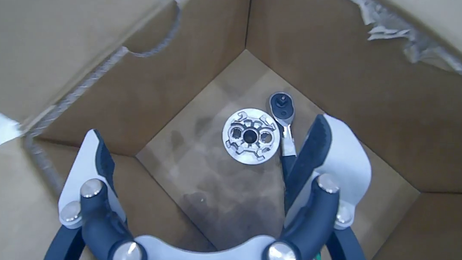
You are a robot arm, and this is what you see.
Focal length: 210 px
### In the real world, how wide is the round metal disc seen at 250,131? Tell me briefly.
Looks like 60mm.

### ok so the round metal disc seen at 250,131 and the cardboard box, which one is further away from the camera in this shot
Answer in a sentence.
The round metal disc is deeper.

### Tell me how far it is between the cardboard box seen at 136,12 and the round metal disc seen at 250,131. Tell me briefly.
Roughly 152mm in a straight line.

